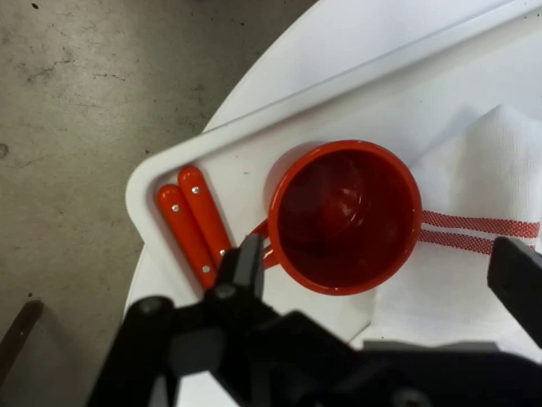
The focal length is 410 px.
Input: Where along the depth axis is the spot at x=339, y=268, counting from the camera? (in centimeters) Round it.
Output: 26 centimeters
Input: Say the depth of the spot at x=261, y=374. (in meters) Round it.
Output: 0.10 meters
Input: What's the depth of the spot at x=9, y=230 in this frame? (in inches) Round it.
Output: 42 inches
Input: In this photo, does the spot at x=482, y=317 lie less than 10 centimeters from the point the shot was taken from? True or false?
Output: false
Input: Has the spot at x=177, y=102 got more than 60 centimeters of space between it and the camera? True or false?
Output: true
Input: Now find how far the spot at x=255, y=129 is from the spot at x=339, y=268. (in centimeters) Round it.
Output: 10 centimeters
